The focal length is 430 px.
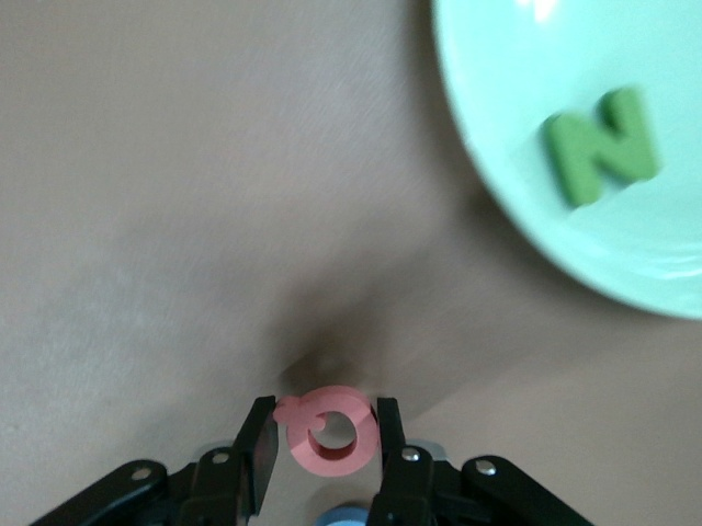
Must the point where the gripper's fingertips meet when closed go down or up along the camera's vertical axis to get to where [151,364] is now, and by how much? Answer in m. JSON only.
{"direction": "up", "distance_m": 0.022}

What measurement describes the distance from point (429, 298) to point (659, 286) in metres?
0.075

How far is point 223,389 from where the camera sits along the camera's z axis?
16.4cm

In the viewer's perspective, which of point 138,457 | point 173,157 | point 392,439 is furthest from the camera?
point 138,457

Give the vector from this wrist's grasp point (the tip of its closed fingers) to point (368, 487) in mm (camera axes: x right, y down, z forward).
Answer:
(17, 32, 11)

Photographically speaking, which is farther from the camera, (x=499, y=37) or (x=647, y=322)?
(x=647, y=322)

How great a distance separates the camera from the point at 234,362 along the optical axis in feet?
0.533

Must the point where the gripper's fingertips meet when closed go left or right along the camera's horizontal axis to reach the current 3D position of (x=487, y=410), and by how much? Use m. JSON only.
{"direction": "right", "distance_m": 0.064}

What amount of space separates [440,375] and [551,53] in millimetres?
121

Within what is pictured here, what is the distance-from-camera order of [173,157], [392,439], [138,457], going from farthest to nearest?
[138,457], [173,157], [392,439]

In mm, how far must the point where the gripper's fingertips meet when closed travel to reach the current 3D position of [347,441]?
15

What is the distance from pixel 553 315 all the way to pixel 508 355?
23mm

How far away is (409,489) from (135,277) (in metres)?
0.119

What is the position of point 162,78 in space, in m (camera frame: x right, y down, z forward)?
(-0.064, -0.063, 0.142)

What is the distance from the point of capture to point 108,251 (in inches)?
6.02

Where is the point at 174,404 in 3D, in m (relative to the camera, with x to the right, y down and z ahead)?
(-0.070, 0.055, 0.165)

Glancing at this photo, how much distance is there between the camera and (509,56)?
0.137m

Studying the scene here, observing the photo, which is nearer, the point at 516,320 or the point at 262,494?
the point at 262,494

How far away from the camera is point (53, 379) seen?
16.2 cm

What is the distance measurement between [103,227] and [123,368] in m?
0.054

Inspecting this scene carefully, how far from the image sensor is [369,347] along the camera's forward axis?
16.2 cm

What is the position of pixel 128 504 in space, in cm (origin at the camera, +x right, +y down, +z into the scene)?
(-5.2, 5.6, 9.8)

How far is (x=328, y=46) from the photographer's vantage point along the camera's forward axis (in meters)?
0.141

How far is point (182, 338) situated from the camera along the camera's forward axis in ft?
0.525

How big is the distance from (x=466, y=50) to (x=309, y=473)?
0.164m

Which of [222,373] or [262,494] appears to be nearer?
[262,494]

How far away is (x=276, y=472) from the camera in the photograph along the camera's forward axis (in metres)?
0.172
